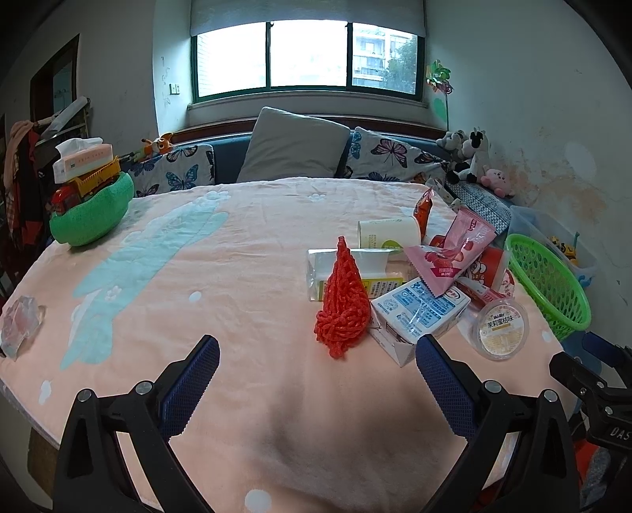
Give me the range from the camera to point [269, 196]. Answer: Roughly 537 millimetres
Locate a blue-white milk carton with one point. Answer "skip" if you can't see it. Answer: [418, 315]
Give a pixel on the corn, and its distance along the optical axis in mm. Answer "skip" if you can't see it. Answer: skip
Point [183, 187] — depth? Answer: Roughly 1145 millimetres
